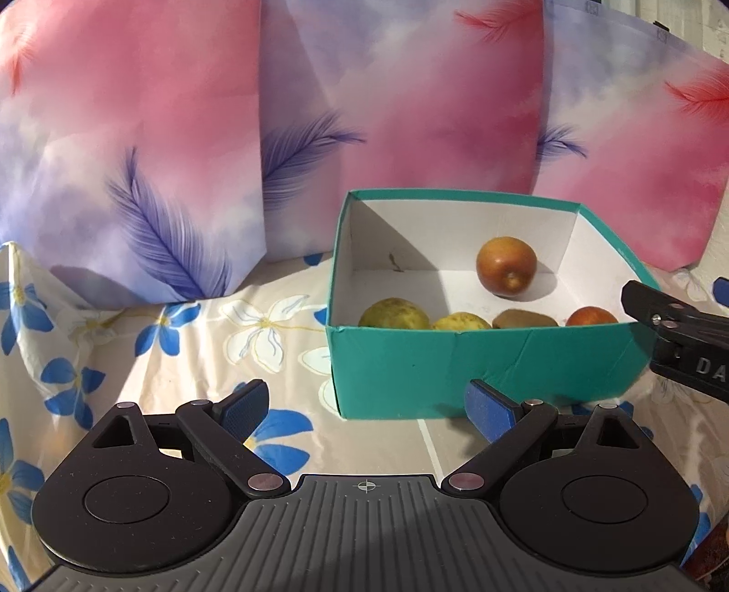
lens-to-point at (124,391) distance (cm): 27.7
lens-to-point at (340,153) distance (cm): 37.7
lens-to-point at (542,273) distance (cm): 40.4
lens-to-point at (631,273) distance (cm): 25.8
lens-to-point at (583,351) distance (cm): 20.5
